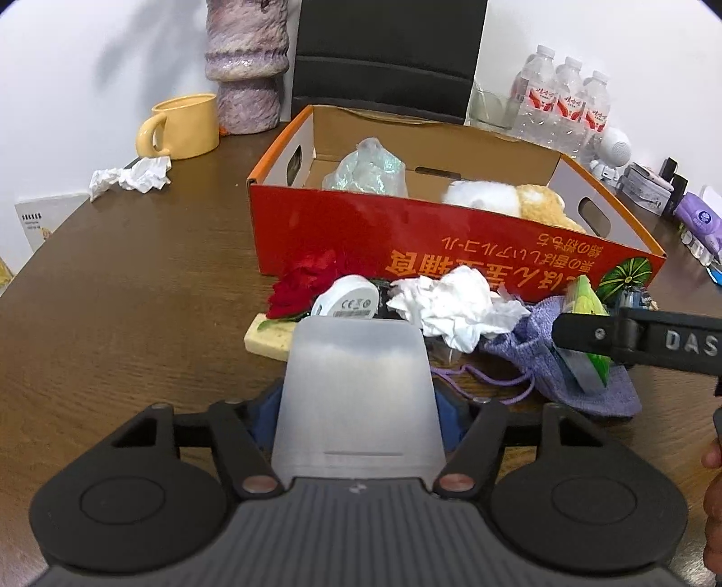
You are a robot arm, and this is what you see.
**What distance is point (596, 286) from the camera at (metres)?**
Depth: 0.214 m.

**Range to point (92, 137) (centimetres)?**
Depth: 51.4 cm.

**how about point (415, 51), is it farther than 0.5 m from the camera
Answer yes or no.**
No.

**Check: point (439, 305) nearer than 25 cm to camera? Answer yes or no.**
Yes.

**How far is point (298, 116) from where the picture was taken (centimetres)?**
The depth is 28.4 cm.

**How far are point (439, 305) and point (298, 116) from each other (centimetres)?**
Best guess: 23.6 cm.

